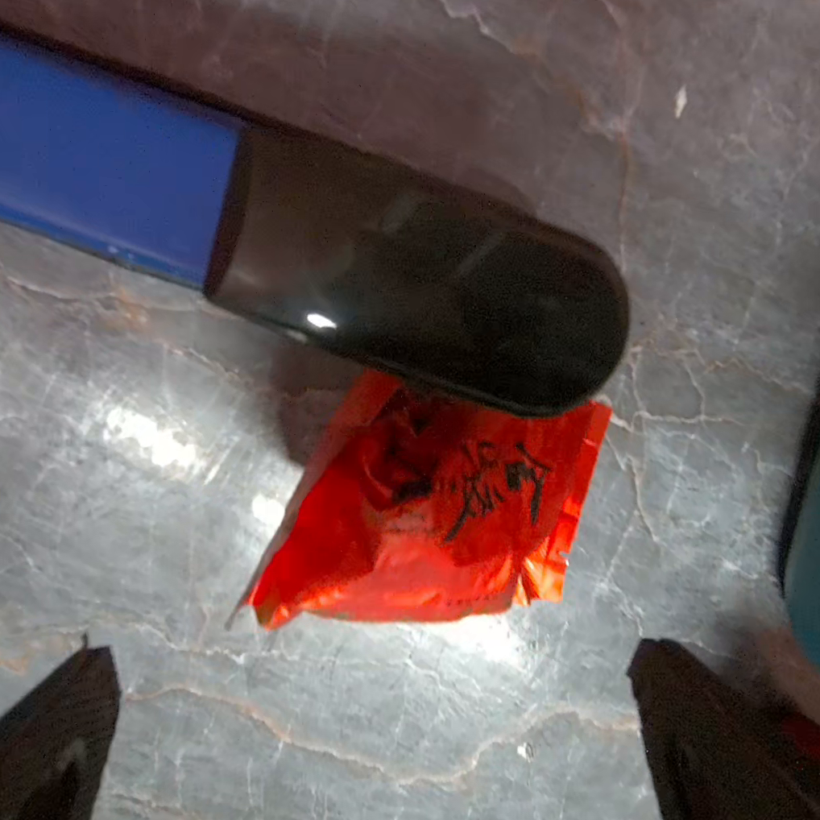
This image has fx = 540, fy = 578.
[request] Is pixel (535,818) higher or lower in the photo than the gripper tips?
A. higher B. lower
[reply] B
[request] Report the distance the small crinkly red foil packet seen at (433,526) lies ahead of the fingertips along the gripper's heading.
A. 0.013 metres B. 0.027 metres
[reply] A
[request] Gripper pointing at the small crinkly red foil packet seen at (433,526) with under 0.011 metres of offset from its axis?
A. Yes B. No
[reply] B
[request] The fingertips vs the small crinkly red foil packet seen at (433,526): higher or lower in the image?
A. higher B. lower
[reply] B
